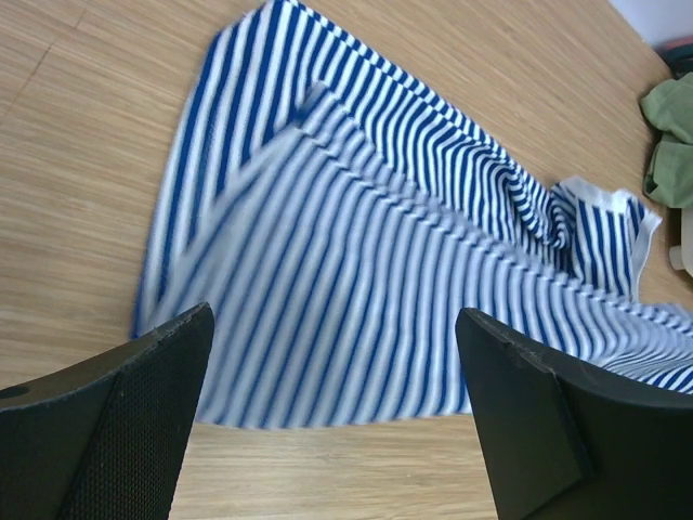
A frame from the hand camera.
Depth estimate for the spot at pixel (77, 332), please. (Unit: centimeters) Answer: Estimated at 17.5 centimetres.
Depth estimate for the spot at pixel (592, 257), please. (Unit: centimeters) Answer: Estimated at 35.7 centimetres.
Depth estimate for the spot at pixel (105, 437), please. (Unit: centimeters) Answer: Estimated at 7.9 centimetres.
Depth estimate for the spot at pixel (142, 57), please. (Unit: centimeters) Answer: Estimated at 20.5 centimetres.
